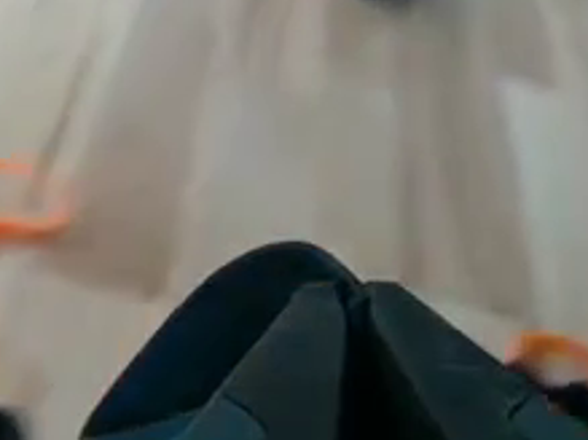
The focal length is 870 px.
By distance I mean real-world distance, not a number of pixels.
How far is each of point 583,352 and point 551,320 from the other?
0.01 metres

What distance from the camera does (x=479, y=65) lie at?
405 millimetres

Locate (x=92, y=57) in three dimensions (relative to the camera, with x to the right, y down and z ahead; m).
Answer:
(-0.075, -0.061, 0.319)

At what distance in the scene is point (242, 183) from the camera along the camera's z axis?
30.4 cm

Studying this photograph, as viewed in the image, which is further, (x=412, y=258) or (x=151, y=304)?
(x=412, y=258)

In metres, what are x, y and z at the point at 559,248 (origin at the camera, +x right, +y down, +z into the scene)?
(0.102, 0.011, 0.339)

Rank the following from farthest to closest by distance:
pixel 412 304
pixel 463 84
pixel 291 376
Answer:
pixel 463 84 → pixel 412 304 → pixel 291 376

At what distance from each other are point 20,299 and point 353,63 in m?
0.19

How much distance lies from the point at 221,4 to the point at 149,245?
14.0 cm

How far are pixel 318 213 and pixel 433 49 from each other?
133 millimetres

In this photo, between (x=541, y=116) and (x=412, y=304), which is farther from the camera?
(x=541, y=116)

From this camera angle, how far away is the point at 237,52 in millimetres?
350

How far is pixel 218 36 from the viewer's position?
0.35 meters

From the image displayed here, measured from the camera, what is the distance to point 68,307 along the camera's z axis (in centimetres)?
24.9

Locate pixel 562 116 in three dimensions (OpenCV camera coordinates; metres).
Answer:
(0.123, -0.048, 0.401)

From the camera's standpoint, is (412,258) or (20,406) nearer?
(20,406)

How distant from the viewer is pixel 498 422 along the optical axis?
0.07m

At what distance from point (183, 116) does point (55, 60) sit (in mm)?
51

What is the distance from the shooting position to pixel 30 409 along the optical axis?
225 mm

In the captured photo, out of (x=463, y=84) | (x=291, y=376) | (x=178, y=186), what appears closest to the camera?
(x=291, y=376)

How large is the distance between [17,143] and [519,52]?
0.831ft

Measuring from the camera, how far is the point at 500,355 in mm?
293

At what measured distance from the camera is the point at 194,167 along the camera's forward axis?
0.985 ft
